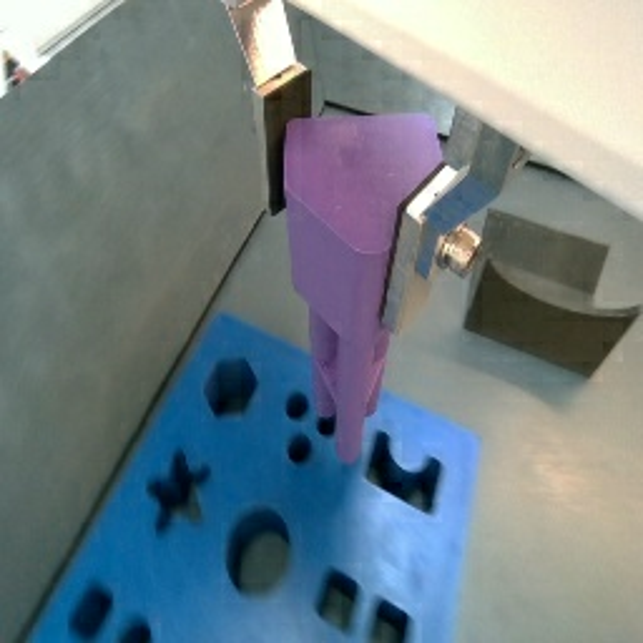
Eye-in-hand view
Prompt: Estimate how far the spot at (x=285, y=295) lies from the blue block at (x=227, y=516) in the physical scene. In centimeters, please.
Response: Roughly 19.8cm

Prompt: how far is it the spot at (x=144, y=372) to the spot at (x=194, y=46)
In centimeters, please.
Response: Roughly 27.2cm

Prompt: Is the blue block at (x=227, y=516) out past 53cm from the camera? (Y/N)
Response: N

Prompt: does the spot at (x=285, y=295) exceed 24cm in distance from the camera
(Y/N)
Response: Y

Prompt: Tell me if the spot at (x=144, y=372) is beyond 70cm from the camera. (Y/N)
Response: N

